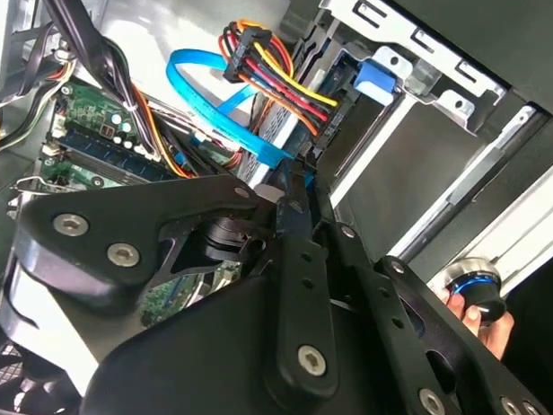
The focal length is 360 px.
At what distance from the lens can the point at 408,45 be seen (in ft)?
0.425

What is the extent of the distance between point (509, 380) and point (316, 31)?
7.68 inches

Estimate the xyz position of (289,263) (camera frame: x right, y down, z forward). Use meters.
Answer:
(0.003, 0.013, 0.085)

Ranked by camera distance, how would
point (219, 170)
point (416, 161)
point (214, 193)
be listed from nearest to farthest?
point (214, 193), point (416, 161), point (219, 170)

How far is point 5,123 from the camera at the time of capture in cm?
29.8

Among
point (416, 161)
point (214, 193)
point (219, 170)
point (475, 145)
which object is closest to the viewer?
point (214, 193)

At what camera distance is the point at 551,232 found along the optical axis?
1.303 feet

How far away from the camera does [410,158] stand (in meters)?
0.242

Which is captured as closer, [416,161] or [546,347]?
[416,161]

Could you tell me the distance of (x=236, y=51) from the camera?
0.147 m

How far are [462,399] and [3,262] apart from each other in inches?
16.48

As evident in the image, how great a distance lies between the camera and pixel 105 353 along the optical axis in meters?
0.061

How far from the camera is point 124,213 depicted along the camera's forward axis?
3.09 inches

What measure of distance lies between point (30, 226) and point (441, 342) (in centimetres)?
10.4

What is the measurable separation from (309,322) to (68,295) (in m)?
0.046

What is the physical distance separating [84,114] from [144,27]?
87 millimetres

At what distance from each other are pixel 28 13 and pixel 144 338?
0.889ft

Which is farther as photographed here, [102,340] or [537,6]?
[537,6]

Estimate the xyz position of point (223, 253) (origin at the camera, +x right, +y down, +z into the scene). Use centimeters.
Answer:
(-1.6, 1.4, 10.8)

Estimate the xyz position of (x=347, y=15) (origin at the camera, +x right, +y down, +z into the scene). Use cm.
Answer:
(2.5, -6.7, 12.4)

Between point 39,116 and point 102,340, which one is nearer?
point 102,340

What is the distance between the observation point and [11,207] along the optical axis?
307mm

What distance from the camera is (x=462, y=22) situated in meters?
0.121
